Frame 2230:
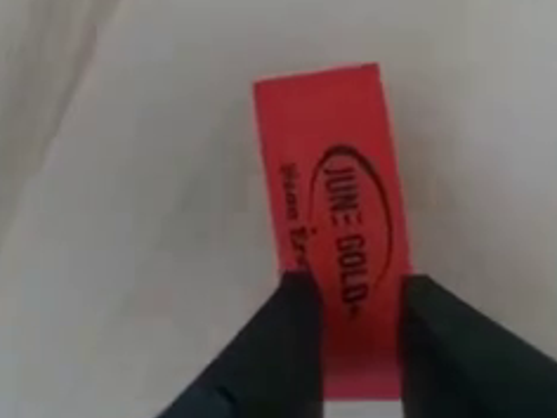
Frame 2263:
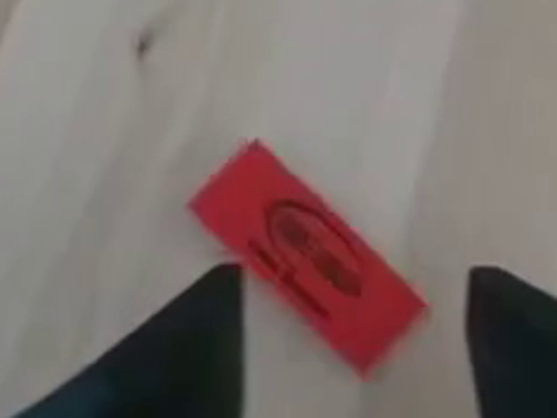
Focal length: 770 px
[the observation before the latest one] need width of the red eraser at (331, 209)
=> It's about 1.7 centimetres across.
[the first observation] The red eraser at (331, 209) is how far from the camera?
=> The camera is 9.8 centimetres from the red eraser at (331, 209).
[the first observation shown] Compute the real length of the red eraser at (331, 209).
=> It's about 4.3 centimetres long.
